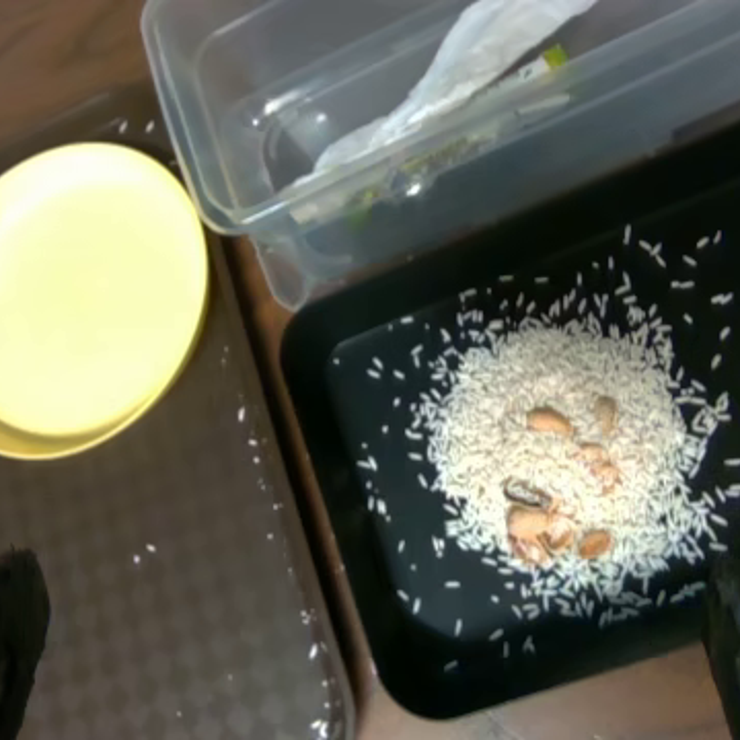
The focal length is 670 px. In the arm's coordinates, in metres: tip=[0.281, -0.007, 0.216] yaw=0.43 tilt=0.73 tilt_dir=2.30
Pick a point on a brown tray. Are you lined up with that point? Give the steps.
Brown tray: at (192, 654)
Going straight down, the gripper lands at: (491, 566)
Offset right in the image: about -0.147 m
Offset up in the image: about -0.044 m
Image right, in the arm's axes = (cos(yaw), sin(yaw)) = (cos(0.43), sin(0.43)) = (0.909, 0.417)
Image up, in the arm's axes = (-sin(yaw), cos(yaw)) = (-0.417, 0.909)
Move = offset right * image right + offset up * image up = -0.147 * (0.909, 0.417) + (-0.044) * (-0.417, 0.909) = (-0.115, -0.101) m
New position = tip + move = (0.281, -0.007) + (-0.115, -0.101) = (0.166, -0.108) m
Length of the move = sqrt((-0.115)^2 + (-0.101)^2) = 0.153 m
Lined up (within 0.02 m)? 0.153 >= 0.02, so no
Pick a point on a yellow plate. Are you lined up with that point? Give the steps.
Yellow plate: at (68, 278)
Going straight down, the gripper lands at: (491, 566)
Offset right in the image: about -0.236 m
Offset up in the image: about 0.159 m
Image right, in the arm's axes = (cos(yaw), sin(yaw)) = (cos(0.43), sin(0.43)) = (0.909, 0.417)
Image up, in the arm's axes = (-sin(yaw), cos(yaw)) = (-0.417, 0.909)
Move = offset right * image right + offset up * image up = -0.236 * (0.909, 0.417) + 0.159 * (-0.417, 0.909) = (-0.281, 0.046) m
New position = tip + move = (0.281, -0.007) + (-0.281, 0.046) = (0.000, 0.039) m
Length of the move = sqrt((-0.281)^2 + 0.046^2) = 0.285 m
Lined up (within 0.02 m)? 0.285 >= 0.02, so no
